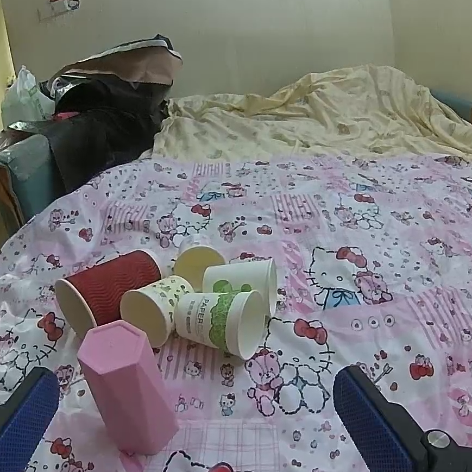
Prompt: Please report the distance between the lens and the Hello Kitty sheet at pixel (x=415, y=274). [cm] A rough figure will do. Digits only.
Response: 40

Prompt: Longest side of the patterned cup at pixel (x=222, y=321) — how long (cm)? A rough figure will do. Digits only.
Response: 10

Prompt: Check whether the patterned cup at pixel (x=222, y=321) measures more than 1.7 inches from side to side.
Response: Yep.

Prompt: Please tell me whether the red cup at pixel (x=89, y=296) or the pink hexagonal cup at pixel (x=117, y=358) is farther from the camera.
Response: red cup

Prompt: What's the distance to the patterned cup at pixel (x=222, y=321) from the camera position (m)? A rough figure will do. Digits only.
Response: 0.33

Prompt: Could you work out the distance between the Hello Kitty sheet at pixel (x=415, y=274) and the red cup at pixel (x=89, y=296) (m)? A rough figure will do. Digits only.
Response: 0.44

